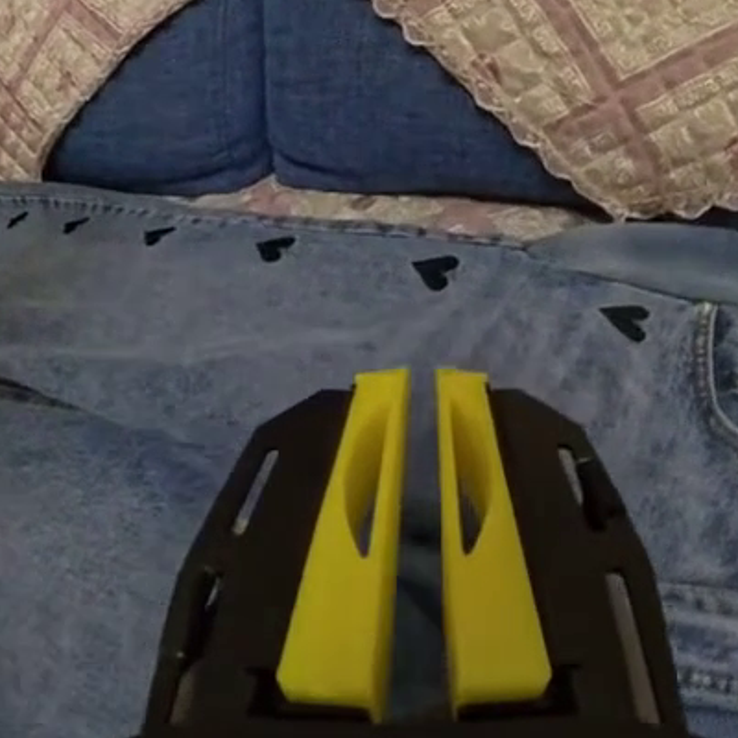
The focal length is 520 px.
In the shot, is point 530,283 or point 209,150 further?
point 209,150

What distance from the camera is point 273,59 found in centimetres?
67.3

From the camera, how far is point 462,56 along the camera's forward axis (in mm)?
507

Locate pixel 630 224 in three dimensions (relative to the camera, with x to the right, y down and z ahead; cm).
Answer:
(27.7, -15.9, 50.1)

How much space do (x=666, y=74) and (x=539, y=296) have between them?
0.280 meters

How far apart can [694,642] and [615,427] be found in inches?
6.96

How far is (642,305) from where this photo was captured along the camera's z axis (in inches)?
18.14

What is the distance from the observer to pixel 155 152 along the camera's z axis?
0.758 meters

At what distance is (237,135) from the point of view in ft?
2.460

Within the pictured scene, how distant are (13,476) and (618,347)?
564 mm

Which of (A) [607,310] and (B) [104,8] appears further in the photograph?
(B) [104,8]

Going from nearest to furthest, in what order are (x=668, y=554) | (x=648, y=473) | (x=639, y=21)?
1. (x=668, y=554)
2. (x=648, y=473)
3. (x=639, y=21)

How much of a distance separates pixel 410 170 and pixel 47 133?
62.5 cm

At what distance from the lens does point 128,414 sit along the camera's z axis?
0.424 metres

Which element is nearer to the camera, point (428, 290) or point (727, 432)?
point (727, 432)

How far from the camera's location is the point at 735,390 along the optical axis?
0.364 metres

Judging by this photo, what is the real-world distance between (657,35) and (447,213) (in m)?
0.329

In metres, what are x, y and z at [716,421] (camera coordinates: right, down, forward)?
(0.276, 0.041, 0.352)

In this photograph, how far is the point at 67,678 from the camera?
288mm

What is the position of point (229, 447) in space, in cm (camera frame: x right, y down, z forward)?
(-10.5, 5.8, 38.3)

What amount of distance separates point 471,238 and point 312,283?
0.611ft

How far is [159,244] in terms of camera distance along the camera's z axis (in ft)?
2.216

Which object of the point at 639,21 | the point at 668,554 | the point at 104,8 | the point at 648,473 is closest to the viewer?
the point at 668,554
